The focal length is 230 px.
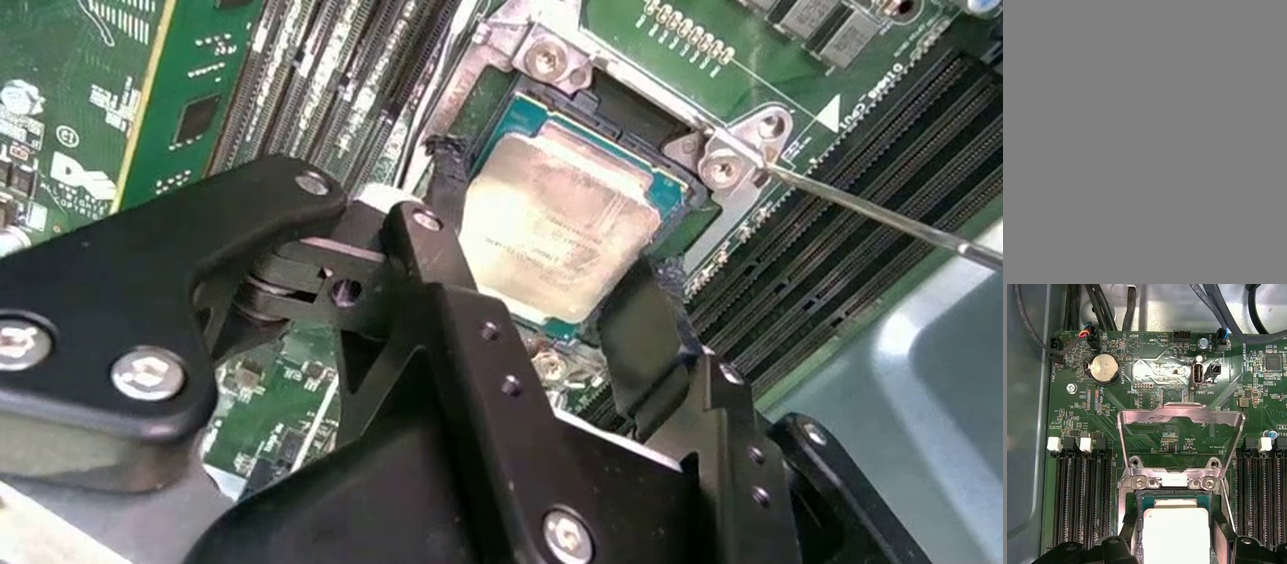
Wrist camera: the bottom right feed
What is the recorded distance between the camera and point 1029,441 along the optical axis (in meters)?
0.151

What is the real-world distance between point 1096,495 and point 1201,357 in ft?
0.387

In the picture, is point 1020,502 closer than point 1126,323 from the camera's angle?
Yes

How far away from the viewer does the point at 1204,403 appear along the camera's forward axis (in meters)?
0.164

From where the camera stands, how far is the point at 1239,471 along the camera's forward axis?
15.5 centimetres

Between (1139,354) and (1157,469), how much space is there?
0.275 feet

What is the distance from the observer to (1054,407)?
169 millimetres

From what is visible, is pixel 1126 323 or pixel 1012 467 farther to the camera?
pixel 1126 323

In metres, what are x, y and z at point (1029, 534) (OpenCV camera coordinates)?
(-0.075, 0.071, 0.150)

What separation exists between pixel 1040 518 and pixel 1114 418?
0.275 feet

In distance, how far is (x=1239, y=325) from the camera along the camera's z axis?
0.597 ft

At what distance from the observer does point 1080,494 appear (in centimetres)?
16.0

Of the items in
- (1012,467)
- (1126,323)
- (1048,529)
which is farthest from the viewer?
(1126,323)

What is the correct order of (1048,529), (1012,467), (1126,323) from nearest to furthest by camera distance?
(1012,467) → (1048,529) → (1126,323)

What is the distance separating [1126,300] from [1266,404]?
139 mm

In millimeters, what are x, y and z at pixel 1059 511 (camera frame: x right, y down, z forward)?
(-59, 60, 160)

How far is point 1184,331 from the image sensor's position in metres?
0.166

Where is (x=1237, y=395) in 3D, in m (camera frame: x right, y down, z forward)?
(0.066, -0.020, 0.163)

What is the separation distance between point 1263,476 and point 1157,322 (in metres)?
0.141

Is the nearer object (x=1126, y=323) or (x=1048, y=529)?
(x=1048, y=529)

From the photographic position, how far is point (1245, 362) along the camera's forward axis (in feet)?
0.542

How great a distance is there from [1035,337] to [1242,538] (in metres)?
0.161

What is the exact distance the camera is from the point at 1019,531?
0.141 metres
